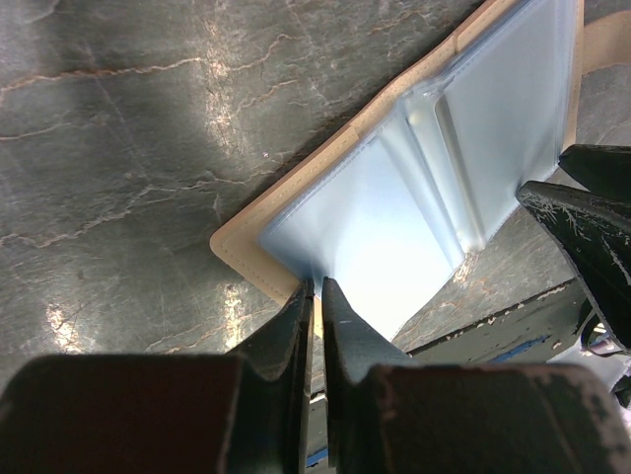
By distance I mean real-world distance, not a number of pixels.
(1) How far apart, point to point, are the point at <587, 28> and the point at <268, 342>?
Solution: 0.172 metres
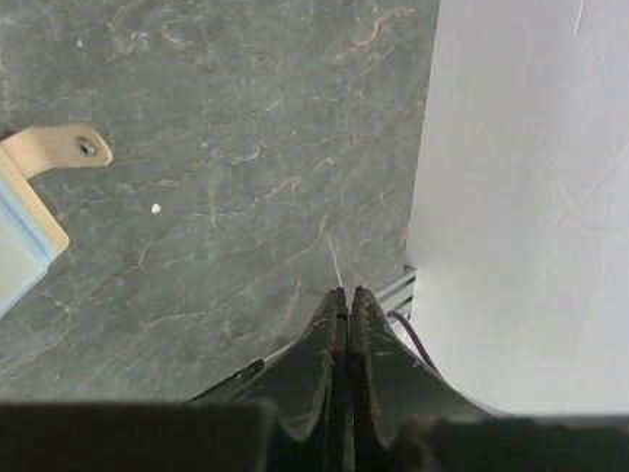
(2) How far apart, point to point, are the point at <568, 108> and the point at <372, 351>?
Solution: 0.673 metres
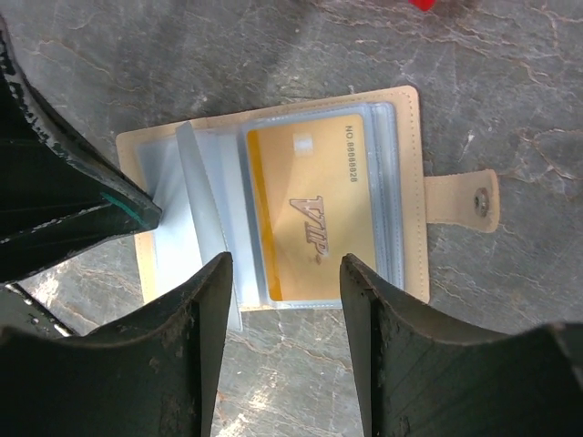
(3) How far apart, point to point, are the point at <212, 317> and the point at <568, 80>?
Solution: 0.165 metres
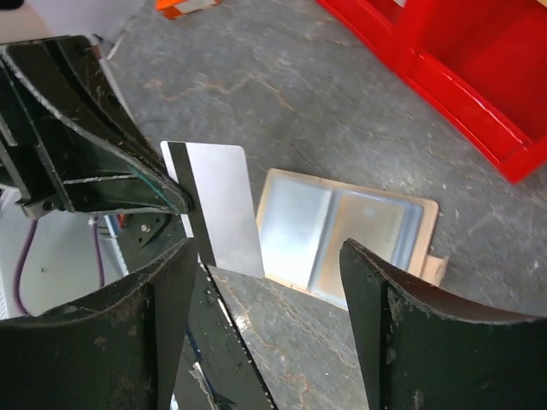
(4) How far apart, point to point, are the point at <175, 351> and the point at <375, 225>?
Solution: 0.194 metres
